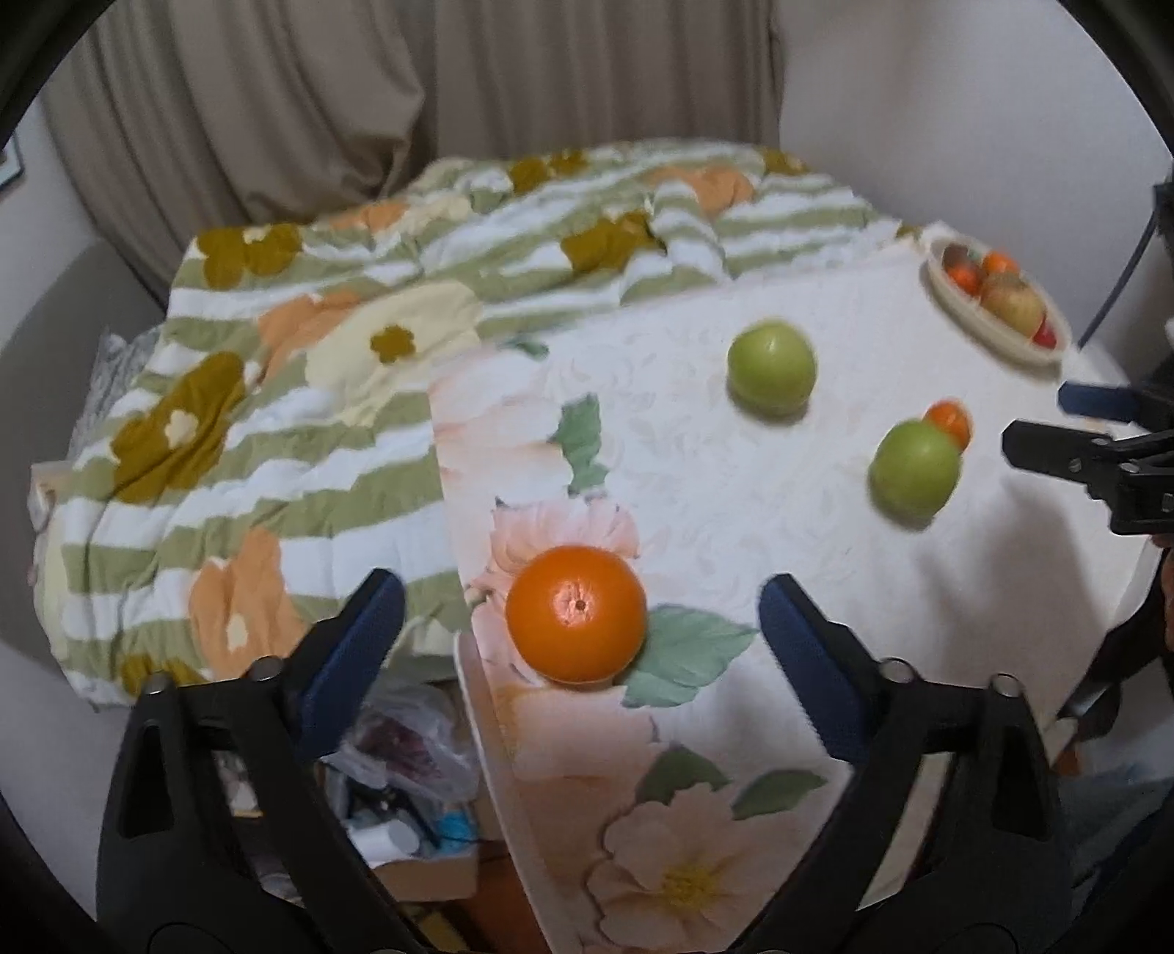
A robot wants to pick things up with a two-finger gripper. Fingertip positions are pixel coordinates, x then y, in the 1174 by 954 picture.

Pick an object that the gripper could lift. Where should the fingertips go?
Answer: [[497, 654], [665, 588]]

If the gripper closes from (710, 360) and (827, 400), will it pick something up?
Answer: Yes

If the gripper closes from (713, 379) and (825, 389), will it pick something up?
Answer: Yes

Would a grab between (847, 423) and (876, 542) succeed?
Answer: No

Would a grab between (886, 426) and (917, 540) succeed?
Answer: Yes

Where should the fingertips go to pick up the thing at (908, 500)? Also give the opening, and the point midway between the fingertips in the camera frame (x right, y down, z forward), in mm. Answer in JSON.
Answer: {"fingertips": [[865, 434], [952, 523]], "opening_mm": 76, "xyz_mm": [184, 16, 207]}

